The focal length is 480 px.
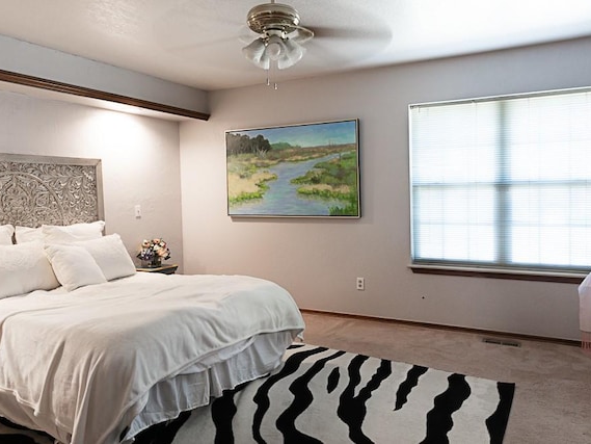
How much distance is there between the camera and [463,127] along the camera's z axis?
14.1 feet

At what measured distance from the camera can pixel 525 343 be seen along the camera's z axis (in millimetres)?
3988

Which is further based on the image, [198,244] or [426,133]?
[198,244]

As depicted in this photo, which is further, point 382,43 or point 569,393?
point 382,43

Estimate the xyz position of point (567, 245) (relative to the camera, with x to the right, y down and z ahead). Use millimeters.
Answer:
(2219, 195, 3949)

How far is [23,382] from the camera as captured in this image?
2.48m

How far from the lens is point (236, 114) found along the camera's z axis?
17.8 ft

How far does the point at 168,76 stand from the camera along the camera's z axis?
4.87 metres

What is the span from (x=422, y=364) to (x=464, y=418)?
848 millimetres

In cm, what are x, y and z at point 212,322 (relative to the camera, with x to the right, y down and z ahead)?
(-48, 58, 280)

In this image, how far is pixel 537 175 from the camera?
4.03 meters

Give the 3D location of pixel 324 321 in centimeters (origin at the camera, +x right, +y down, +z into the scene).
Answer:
(29, 98, 478)

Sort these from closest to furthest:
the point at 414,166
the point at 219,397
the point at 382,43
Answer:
the point at 219,397 → the point at 382,43 → the point at 414,166

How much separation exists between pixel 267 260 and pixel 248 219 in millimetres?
504

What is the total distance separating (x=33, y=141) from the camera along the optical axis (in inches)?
162

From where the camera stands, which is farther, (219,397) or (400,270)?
(400,270)

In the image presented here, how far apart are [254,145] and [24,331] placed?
323 cm

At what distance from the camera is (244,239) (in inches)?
216

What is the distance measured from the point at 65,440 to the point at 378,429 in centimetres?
159

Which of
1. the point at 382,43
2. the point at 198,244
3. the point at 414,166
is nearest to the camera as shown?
the point at 382,43

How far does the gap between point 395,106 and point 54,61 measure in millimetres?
2972

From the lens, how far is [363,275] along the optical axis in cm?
482

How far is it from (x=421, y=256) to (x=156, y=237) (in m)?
2.87
